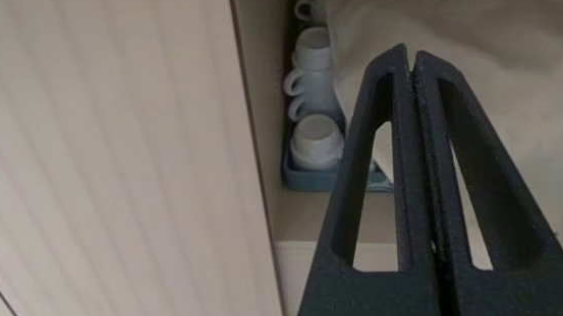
How far is the point at column 138, row 297 from me, looking through this camera (millimetres)?
Answer:
971 mm
Nearer to camera: the point at column 285, row 294, or the point at column 120, row 164?
Answer:
The point at column 120, row 164
What is the depth value of the point at column 225, row 307 (millimetres)?
Answer:
969 mm
Tell me if the point at column 324, row 105 is farther away than the point at column 76, row 143.
Answer:
Yes
Estimate how far from the lens the point at column 78, row 217 is. [millimetres]
Answer:
845 mm
Distance from the point at column 324, row 105 to the point at column 78, row 217 (millimetres)?
Answer:
337 mm
Please estimate how far the point at column 76, row 143 lies from the point at column 285, row 294. [millimetres]
Answer:
372 mm
